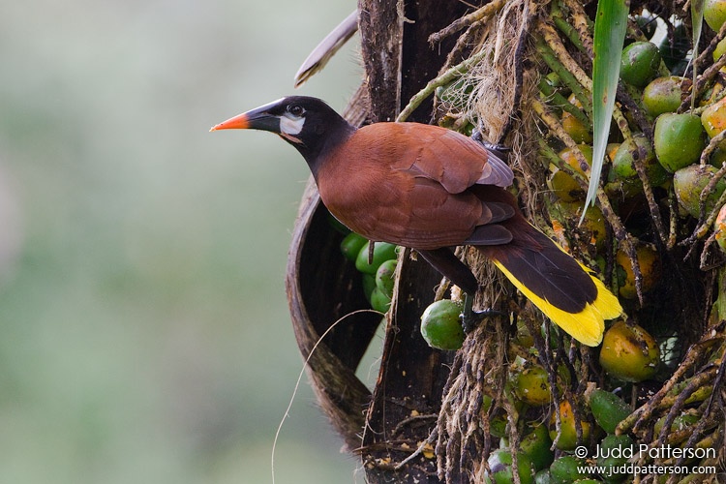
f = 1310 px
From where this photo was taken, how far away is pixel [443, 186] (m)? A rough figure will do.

~1.2 m

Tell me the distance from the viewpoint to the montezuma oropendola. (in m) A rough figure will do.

~1.2 m

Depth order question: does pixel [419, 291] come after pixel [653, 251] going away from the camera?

Yes

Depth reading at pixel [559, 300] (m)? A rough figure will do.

~1.1 m

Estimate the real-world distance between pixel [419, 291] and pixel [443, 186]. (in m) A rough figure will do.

~0.2 m

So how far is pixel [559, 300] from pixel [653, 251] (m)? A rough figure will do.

~0.1 m

